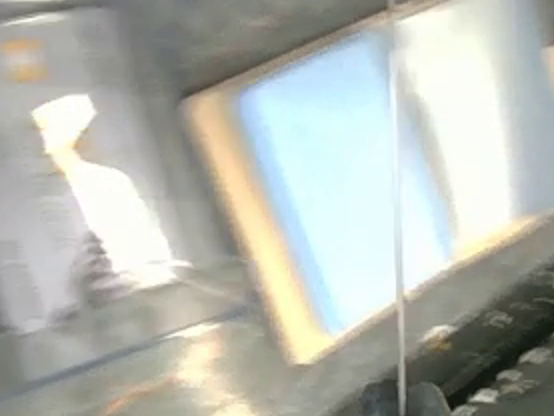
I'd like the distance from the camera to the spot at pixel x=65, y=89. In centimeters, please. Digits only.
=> 28.4
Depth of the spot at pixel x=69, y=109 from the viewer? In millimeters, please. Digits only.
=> 285
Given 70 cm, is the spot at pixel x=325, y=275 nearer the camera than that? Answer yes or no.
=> Yes
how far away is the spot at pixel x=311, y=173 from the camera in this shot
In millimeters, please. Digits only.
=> 312
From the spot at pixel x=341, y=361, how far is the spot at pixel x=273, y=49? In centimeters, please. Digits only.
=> 11.9
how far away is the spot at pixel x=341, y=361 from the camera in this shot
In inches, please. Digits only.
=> 13.1
